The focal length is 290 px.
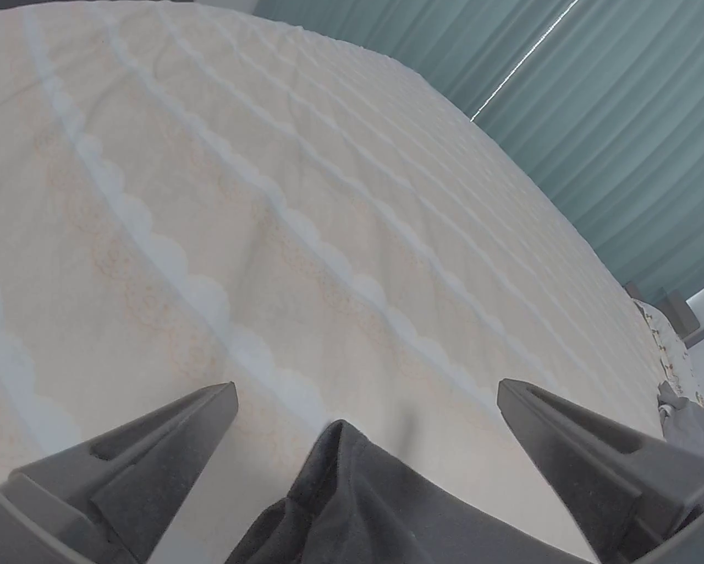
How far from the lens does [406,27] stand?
44.21 inches

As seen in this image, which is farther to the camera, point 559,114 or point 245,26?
point 559,114

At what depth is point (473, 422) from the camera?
6.26 inches

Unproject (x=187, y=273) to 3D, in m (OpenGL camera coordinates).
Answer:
(-0.073, 0.002, -0.117)

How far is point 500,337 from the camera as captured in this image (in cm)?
22.1

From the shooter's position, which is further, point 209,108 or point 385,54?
point 385,54

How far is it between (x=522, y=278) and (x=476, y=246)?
8.9cm

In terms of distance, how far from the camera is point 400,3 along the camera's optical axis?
3.449 feet

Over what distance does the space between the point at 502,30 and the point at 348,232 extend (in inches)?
60.44

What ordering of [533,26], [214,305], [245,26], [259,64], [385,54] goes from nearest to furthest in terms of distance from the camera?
1. [214,305]
2. [259,64]
3. [245,26]
4. [533,26]
5. [385,54]

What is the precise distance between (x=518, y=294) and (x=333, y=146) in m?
0.248

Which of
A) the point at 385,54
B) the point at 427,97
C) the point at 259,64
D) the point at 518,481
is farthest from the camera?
the point at 385,54

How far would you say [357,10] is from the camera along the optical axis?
3.818 ft

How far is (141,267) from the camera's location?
106mm

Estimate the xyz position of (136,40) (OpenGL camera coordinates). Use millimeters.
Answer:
(-204, 213, -167)

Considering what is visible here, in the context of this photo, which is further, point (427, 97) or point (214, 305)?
point (427, 97)

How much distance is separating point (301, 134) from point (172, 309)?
0.609 feet

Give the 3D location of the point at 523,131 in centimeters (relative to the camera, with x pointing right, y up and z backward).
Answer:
(85.9, 73.2, -115.4)

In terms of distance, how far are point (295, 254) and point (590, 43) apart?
1640mm

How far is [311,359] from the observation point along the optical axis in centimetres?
13.1

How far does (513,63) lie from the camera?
0.994 metres

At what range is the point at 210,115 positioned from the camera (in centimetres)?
17.6

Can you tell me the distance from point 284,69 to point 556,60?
141.6 cm
